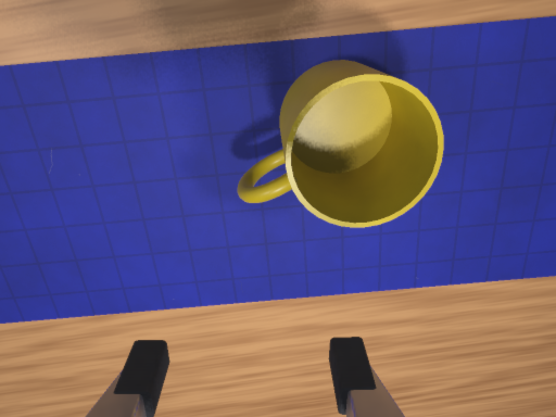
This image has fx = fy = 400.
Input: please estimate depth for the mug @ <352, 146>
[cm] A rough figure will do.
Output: 30cm from the camera.
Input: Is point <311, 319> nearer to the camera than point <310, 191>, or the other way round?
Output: Looks like point <310, 191>.
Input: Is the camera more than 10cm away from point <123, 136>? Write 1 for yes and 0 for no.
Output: 1
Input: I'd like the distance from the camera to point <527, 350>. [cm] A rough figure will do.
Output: Close to 40cm.
